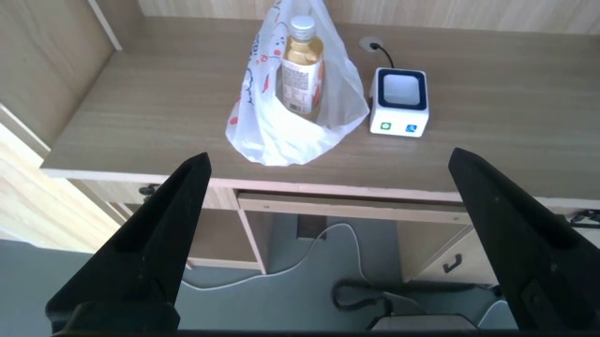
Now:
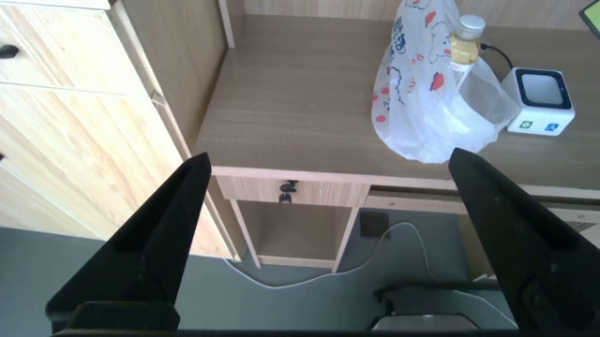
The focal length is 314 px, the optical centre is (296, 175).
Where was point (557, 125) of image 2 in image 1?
[416, 127]
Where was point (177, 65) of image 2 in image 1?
[21, 68]
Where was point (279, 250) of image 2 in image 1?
[205, 251]
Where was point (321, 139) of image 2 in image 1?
[179, 141]
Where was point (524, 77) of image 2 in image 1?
[386, 77]
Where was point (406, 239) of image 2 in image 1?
[341, 240]
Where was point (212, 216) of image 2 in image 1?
[113, 218]
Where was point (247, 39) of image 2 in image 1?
[138, 42]
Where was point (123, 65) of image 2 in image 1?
out of view
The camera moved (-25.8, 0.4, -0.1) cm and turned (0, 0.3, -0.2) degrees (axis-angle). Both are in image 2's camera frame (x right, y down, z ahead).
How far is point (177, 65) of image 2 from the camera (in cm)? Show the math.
Same point in image 1: (21, 68)
Lens distortion: small
With the camera's turn undone = (21, 68) rotated by (0, -0.3, 0.2) degrees = (18, 67)
Disparity in x = 18 - 177 = -159 px
Pixels from centre = 18 - 296 = -278 px
Depth = (focal length × move right - pixels from centre × move ahead) / disparity = (314 × (-25.8) - (-278) × (-0.1)) / (-159) = (-8101.2 - 27.8) / (-159) = -8129 / (-159) = 51.1 cm
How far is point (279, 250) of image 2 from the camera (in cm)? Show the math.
Same point in image 1: (205, 251)
Lens distortion: small
With the camera's turn undone = (205, 251) rotated by (0, -0.3, 0.2) degrees = (203, 251)
Disparity in x = 203 - 279 = -76 px
Pixels from centre = 203 - 296 = -93 px
Depth = (focal length × move right - pixels from centre × move ahead) / disparity = (314 × (-25.8) - (-93) × (-0.1)) / (-76) = (-8101.2 - 9.3) / (-76) = -8110.5 / (-76) = 106.7 cm
